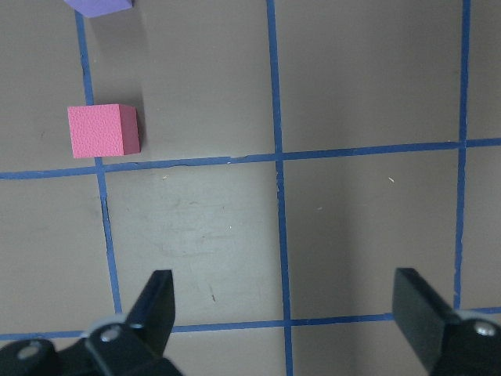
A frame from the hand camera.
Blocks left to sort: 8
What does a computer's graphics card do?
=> It produces the images that are shown on the screen.
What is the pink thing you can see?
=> A block.
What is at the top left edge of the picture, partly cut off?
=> It's a purple block, only partly in view.
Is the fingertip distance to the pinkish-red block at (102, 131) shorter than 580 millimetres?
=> yes
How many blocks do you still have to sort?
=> 8 blocks.
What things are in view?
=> I can see a pink block, part of a purple block, blue lines on a grey surface, and my dark gripper fingers.
